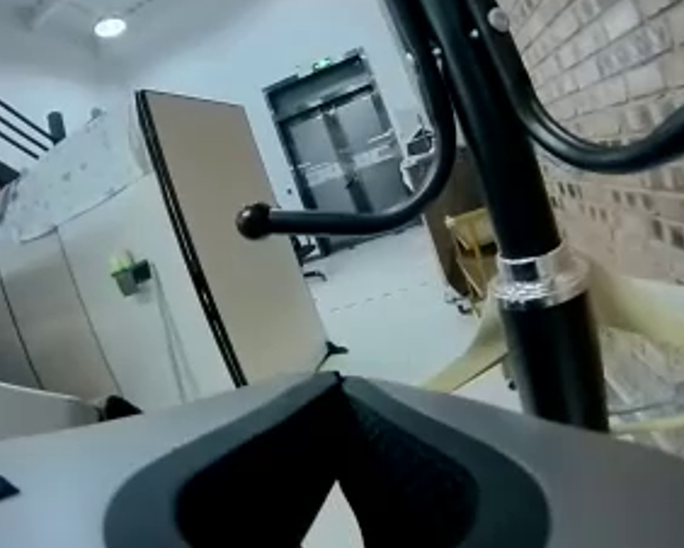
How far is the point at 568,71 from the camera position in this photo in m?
0.656

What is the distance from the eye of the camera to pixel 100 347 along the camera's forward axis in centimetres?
181.7

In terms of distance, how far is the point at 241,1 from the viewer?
4.530 metres

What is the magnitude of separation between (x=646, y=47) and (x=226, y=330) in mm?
1626

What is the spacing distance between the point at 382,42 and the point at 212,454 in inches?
215.98

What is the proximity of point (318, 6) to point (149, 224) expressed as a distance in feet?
15.471

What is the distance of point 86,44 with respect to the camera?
4.892 meters

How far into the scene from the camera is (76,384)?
2000 millimetres

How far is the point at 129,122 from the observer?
4.455 ft

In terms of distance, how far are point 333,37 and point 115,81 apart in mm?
4009

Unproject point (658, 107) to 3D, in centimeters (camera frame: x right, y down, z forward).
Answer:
(50.9, -24.2, 43.2)

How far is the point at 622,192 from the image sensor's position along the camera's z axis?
65.8 cm

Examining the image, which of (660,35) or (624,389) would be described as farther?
(624,389)

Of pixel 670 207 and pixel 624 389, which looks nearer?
pixel 670 207

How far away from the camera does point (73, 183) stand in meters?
1.547

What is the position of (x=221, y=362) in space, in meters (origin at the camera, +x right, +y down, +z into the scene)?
(-0.518, 0.394, 1.578)

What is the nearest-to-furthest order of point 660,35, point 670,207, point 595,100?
point 660,35 < point 670,207 < point 595,100

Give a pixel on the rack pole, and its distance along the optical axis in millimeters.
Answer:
[544,309], 153 millimeters
